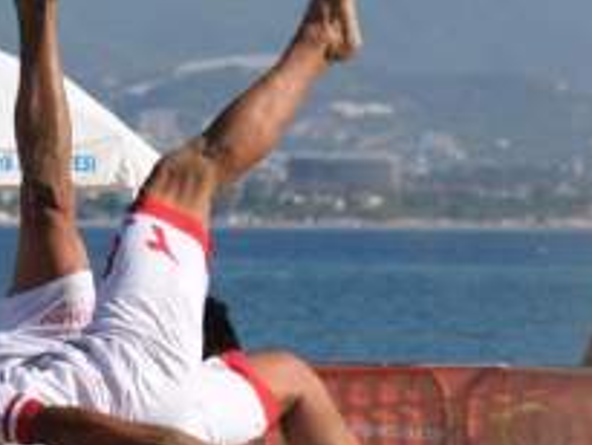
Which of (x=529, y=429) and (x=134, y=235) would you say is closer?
(x=134, y=235)

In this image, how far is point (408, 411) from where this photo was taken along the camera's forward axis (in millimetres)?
12053

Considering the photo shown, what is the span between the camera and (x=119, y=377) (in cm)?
787

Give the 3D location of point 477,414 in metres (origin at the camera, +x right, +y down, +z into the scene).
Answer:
(0.73, 0.77, 11.95)

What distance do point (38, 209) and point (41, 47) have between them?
2.03 feet

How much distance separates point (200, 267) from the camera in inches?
322

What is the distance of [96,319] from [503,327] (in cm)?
5462

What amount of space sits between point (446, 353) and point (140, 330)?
45.8 meters

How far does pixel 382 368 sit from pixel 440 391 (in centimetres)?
26

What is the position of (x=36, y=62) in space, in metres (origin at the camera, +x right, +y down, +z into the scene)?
(-0.80, -0.49, 9.11)

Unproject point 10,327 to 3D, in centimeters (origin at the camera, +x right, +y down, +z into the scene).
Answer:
(-82, 30, 847)

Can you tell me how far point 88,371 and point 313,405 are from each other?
2.54ft

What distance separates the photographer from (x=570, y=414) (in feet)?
38.9

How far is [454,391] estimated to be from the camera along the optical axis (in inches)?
472

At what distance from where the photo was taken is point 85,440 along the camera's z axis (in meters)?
7.42

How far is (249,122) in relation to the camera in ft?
27.5

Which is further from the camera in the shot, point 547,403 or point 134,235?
point 547,403

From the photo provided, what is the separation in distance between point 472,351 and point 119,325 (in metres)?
46.5

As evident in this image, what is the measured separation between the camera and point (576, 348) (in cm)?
5697

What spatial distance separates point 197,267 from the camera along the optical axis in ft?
26.7
